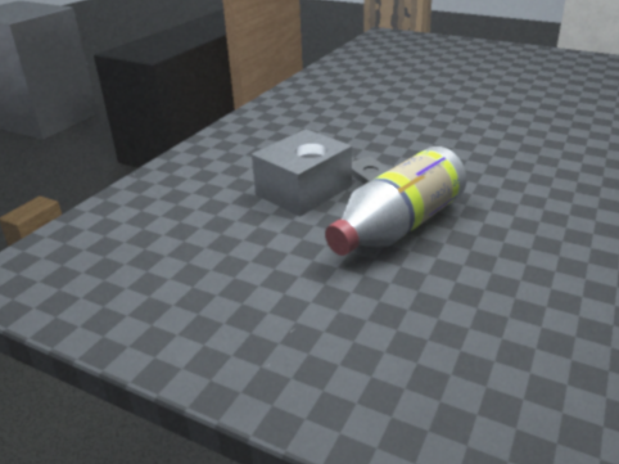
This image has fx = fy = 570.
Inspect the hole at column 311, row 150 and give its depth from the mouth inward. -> 1.2 centimeters
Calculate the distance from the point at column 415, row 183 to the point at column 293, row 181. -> 12.6 centimeters
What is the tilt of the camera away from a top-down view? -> 56 degrees
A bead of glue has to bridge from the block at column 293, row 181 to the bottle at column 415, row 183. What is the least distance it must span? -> 5.8 centimeters
